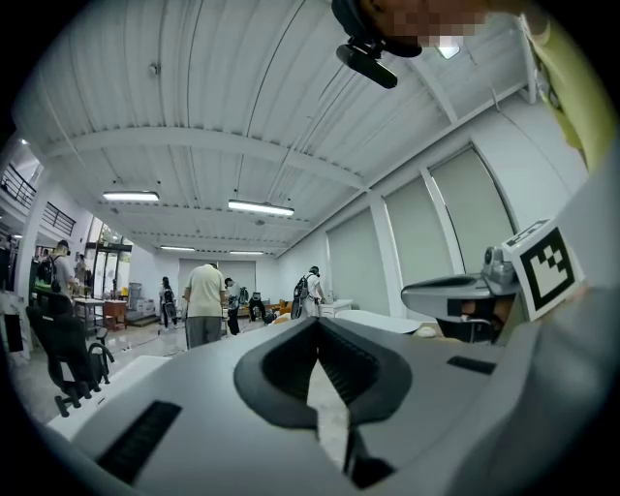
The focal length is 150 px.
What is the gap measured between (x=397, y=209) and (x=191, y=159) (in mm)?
3246

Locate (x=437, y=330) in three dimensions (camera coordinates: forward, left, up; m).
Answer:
(1.065, -1.226, -0.829)

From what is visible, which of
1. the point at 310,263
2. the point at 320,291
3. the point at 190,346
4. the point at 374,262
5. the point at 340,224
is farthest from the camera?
the point at 310,263

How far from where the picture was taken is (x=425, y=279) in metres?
1.783

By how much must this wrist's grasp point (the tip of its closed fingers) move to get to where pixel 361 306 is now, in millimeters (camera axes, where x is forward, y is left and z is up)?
(2659, -981, -1158)

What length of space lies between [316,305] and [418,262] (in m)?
2.013

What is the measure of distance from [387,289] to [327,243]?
188.9 cm

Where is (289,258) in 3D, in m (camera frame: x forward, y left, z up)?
(5.445, 0.897, -0.420)

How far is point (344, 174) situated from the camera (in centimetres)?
218.4

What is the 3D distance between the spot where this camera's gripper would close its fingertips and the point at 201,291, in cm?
200.8

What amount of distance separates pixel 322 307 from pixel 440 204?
8.644 feet

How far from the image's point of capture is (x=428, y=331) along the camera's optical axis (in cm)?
107.1

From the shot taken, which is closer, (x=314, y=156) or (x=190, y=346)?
(x=190, y=346)

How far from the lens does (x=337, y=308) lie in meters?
2.588

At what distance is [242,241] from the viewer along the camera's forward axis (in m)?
4.594

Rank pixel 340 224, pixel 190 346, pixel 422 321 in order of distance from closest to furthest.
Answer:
pixel 190 346, pixel 422 321, pixel 340 224

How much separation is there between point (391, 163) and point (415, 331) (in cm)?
229.5

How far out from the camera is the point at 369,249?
270.9 centimetres

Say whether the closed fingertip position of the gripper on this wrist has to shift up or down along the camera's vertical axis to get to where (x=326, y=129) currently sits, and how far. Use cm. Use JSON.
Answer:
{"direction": "up", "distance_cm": 149.9}

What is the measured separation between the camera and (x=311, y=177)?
7.718ft

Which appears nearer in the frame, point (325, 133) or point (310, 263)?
point (325, 133)

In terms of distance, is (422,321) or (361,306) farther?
(361,306)

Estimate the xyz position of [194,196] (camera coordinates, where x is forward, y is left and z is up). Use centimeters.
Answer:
(224.4, 224.9, 96.6)

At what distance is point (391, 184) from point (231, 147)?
7.820 ft

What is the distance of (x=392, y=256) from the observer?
6.984 ft

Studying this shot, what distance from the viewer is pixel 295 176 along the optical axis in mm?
2294

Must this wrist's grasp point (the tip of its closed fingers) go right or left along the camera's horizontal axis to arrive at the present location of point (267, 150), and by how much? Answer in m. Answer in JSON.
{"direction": "left", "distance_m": 0.570}
